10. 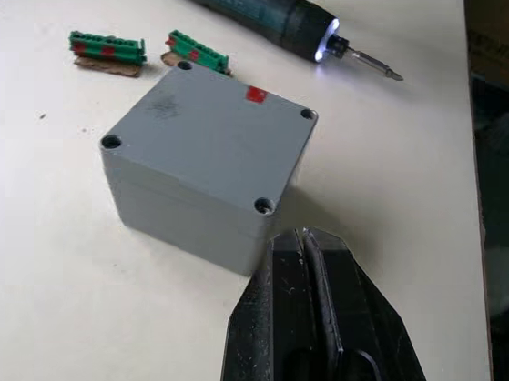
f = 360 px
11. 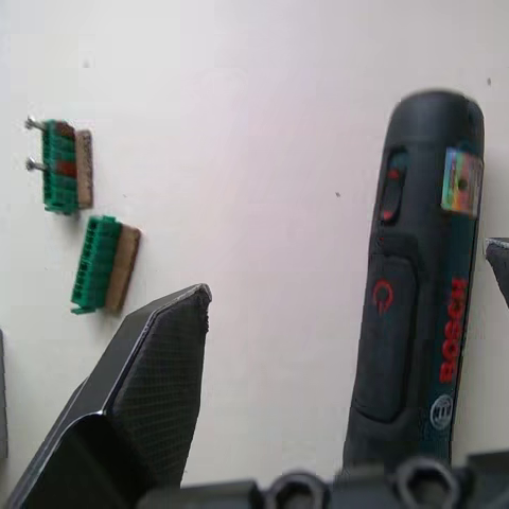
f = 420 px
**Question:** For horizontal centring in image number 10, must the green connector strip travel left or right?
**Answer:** Right.

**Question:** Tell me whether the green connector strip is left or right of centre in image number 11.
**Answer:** Left.

